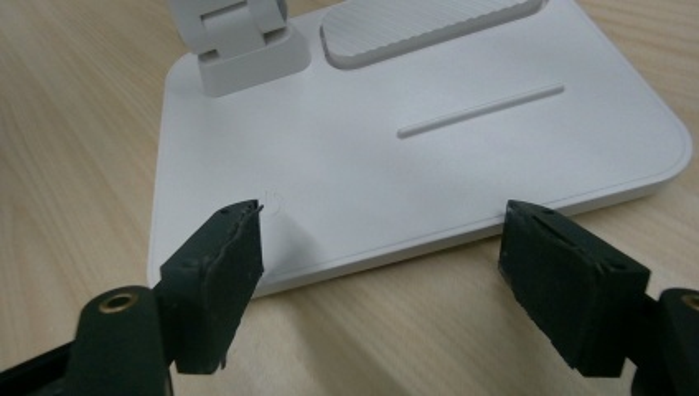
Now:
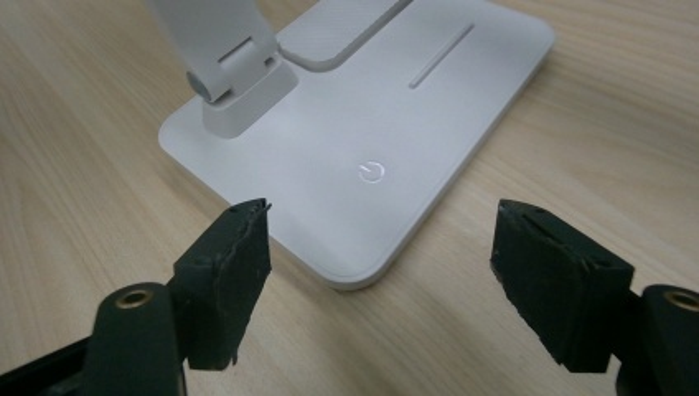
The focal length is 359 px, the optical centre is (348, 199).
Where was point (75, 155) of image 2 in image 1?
[66, 167]
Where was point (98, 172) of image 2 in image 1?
[88, 183]
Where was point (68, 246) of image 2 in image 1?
[55, 266]
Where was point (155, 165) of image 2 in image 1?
[145, 171]
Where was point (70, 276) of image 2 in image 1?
[54, 300]
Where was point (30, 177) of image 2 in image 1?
[23, 193]
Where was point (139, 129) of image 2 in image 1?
[130, 133]
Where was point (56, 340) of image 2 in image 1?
hidden
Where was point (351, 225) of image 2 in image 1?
[359, 227]
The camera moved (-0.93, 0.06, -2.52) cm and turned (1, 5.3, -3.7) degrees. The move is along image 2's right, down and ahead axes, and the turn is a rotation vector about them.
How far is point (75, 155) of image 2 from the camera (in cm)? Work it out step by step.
Match in image 1: (66, 167)
Lens distortion: small
Corrected for the turn = (66, 167) rotated by (-1, -5.3, 3.7) degrees = (11, 150)
Parallax in x = 11 − 75 = -64 px
Pixels from centre = 11 − 348 = -337 px
Depth = (focal length × move right − pixels from centre × move ahead) / parallax = (359 × (-0.93) − (-337) × (-2.52)) / (-64) = (-333.87 − 849.24) / (-64) = -1183.11 / (-64) = 18.5 cm
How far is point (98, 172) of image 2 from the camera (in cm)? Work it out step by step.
Match in image 1: (88, 183)
Lens distortion: small
Corrected for the turn = (88, 183) rotated by (-1, -5.3, 3.7) degrees = (35, 169)
Parallax in x = 35 − 98 = -63 px
Pixels from centre = 35 − 348 = -313 px
Depth = (focal length × move right − pixels from centre × move ahead) / parallax = (359 × (-0.93) − (-313) × (-2.52)) / (-63) = (-333.87 − 788.76) / (-63) = -1122.63 / (-63) = 17.8 cm
